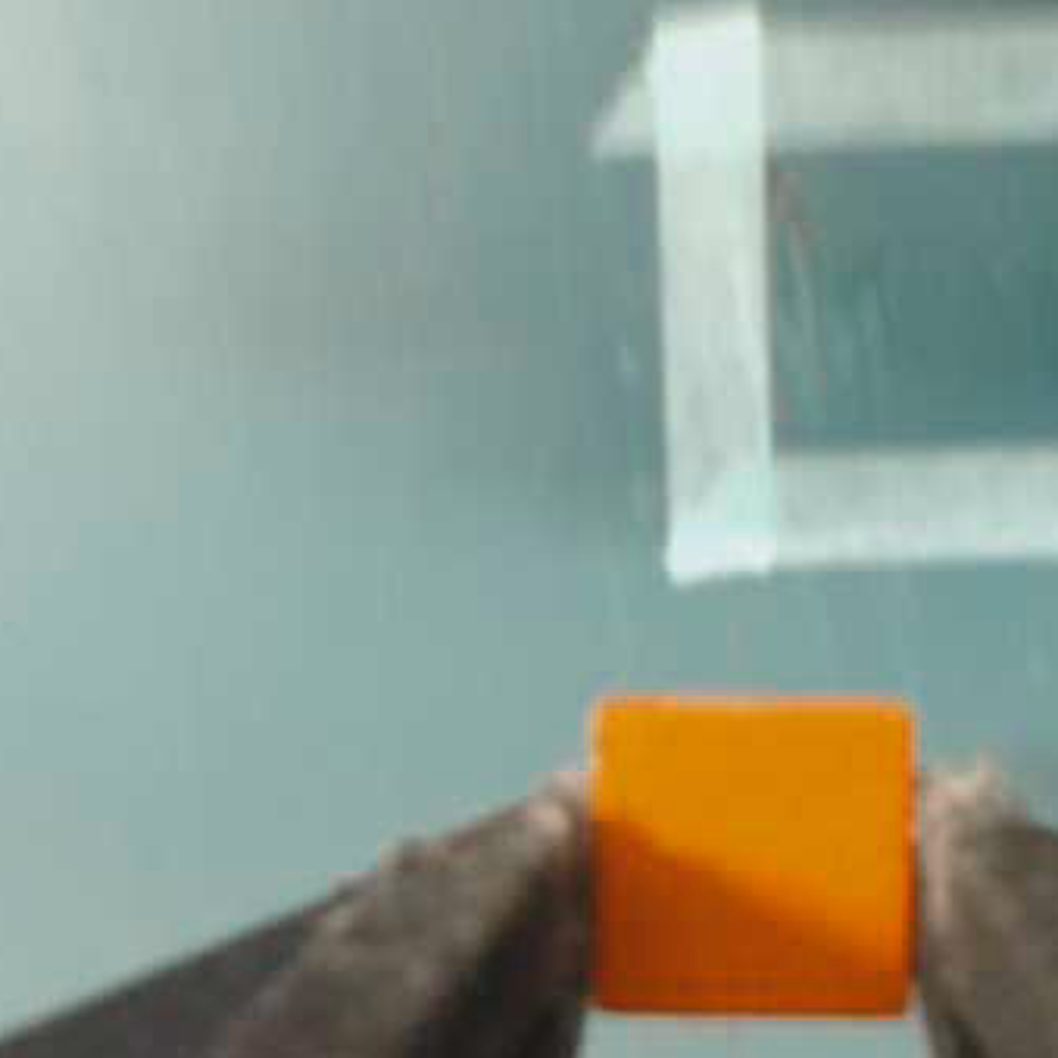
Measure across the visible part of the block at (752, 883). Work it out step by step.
Actual size ≈ 2.4 cm
Endpoints: (752, 700), (752, 1015)
Size in pixels = 1015 - 700 = 315 px
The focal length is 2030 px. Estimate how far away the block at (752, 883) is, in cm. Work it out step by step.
Depth = focal length × actual size / size in pixels = 2030 × 2.4 / 315 = 15.5 cm
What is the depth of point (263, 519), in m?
0.233
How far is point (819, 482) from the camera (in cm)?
23.1
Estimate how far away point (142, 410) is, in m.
0.231
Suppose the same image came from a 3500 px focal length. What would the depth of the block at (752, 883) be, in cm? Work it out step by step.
Depth = focal length × actual size / size in pixels = 3500 × 2.4 / 315 = 26.7 cm
